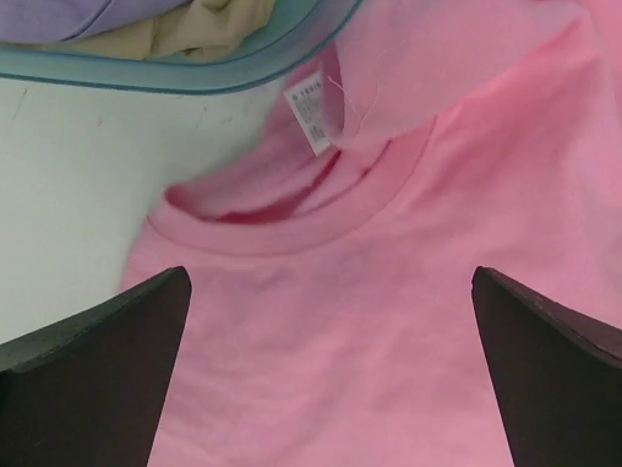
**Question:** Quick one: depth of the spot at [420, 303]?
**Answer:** It's 26.5 cm away.

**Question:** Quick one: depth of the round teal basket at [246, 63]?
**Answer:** It's 19.2 cm away.

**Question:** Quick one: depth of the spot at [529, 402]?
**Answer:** It's 10.8 cm away.

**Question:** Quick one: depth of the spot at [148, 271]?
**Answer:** It's 27.3 cm away.

